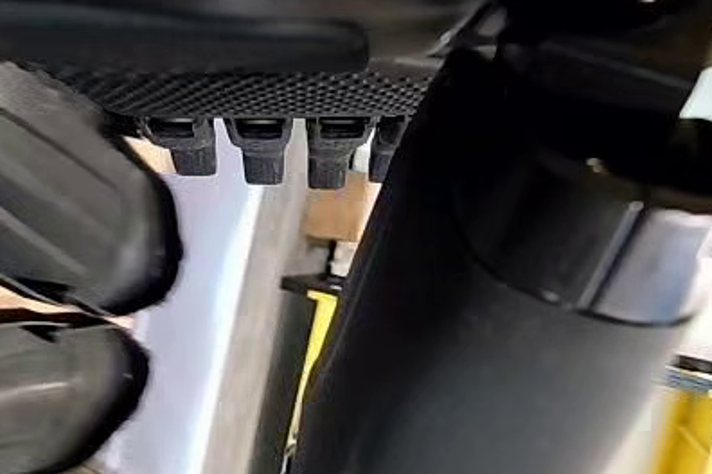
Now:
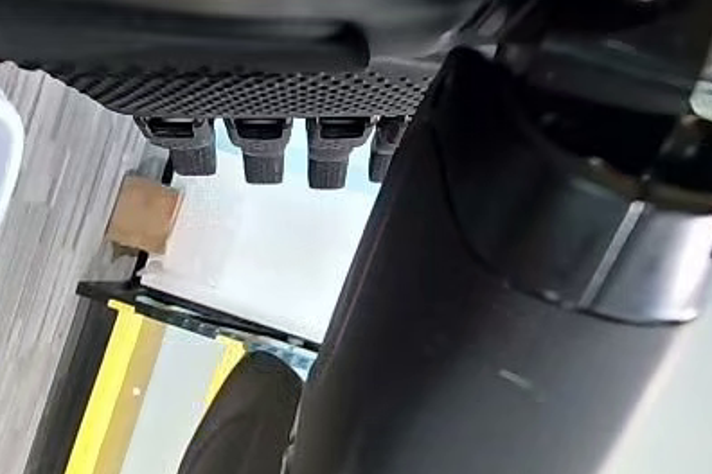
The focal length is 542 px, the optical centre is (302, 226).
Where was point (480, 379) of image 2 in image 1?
on the gripper
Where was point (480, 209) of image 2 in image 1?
on the gripper
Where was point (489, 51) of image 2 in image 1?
on the gripper
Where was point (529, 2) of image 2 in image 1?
on the gripper
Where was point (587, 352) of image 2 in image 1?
on the gripper
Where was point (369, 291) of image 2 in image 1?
on the gripper
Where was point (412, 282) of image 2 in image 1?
on the gripper
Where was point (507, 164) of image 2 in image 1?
on the gripper
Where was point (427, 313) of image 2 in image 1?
on the gripper
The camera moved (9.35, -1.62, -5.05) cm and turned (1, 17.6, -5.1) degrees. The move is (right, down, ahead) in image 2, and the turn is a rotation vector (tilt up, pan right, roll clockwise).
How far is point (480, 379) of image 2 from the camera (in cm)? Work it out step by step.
Match in image 1: it moves with the camera, so can't triangulate
Depth ≈ 6.3 cm
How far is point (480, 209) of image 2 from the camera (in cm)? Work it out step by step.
Match in image 1: it moves with the camera, so can't triangulate
Depth ≈ 5.8 cm
